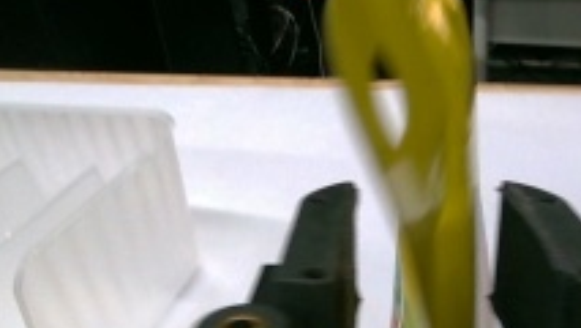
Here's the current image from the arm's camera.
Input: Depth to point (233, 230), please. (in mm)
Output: 375
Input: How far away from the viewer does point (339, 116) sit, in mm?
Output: 487
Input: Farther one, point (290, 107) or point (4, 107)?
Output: point (290, 107)
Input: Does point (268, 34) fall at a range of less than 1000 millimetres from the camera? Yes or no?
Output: no
